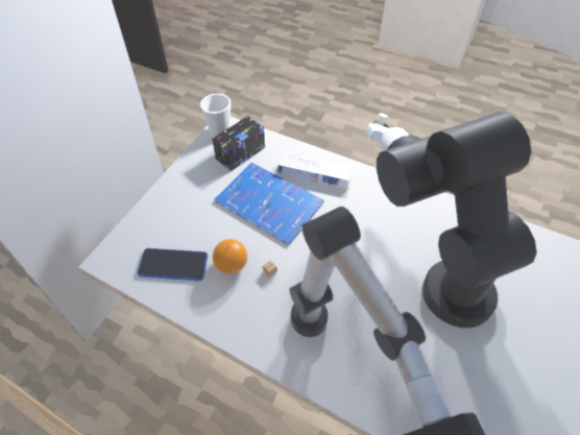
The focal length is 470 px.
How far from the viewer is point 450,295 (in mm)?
943

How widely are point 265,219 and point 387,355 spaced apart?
0.432m

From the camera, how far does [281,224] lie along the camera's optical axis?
1089mm

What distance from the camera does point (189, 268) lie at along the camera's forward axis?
1.019 meters

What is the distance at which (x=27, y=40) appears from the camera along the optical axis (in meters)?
1.030

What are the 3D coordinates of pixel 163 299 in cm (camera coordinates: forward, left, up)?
(98.4, 26.9, -17.4)

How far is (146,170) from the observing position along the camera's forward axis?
1.679m

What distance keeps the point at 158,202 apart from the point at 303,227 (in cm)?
59.1

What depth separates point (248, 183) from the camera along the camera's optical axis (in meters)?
1.163

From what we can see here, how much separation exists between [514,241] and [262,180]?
0.584 meters

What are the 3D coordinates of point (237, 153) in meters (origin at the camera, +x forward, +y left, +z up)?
(1.169, 0.135, 0.162)

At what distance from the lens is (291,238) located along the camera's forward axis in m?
1.067

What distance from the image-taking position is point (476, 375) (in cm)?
90.7

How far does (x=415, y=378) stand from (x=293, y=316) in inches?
10.47

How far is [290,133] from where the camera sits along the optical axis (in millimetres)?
2439

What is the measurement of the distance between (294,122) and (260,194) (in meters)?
1.424

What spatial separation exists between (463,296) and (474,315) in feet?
0.160

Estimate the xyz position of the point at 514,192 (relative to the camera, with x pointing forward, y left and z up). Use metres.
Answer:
(2.209, -1.022, 0.118)
